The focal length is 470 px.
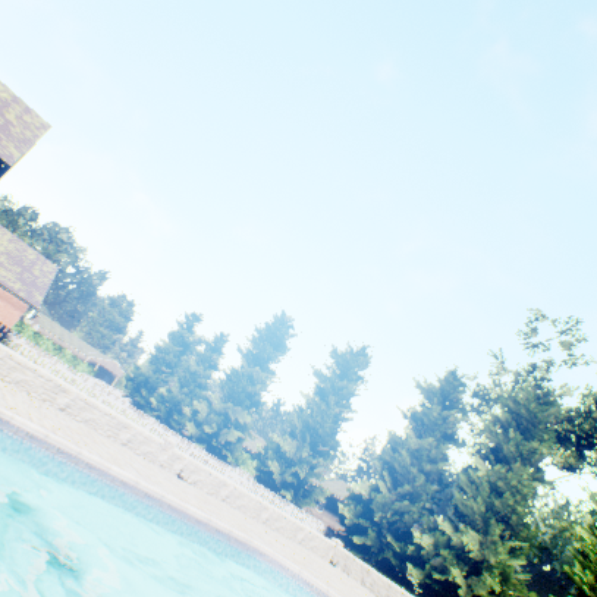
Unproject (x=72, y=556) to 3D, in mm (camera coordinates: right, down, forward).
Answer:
(-5091, 5777, 10484)

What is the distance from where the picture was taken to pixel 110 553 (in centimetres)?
1103

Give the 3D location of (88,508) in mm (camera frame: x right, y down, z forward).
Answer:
(-4806, 4769, 10640)

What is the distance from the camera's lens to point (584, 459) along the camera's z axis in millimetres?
37782

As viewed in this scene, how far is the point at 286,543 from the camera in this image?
18.7m

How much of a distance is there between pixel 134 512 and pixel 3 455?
339cm

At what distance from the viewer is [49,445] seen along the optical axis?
394 inches

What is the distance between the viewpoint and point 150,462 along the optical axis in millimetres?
16523

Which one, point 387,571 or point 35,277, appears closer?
point 387,571

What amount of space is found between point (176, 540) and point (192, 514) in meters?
0.71

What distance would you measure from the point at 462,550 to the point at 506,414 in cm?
652

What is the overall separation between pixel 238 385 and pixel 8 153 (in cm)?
2276

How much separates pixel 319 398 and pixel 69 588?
20.9 m

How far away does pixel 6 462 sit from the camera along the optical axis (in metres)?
9.53

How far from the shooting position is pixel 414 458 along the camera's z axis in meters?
25.6

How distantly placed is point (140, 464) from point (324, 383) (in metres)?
17.6

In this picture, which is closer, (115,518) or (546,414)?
(115,518)

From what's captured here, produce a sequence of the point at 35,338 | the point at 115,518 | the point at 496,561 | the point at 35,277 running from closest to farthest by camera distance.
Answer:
the point at 115,518
the point at 496,561
the point at 35,277
the point at 35,338

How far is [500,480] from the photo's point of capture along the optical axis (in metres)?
22.4

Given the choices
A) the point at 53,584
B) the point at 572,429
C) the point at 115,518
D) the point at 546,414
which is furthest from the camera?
the point at 572,429

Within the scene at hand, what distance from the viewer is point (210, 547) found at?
41.8ft

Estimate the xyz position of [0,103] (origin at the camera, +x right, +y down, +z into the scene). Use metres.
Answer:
(-15.09, -9.87, 22.85)

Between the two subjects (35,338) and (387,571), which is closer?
(387,571)
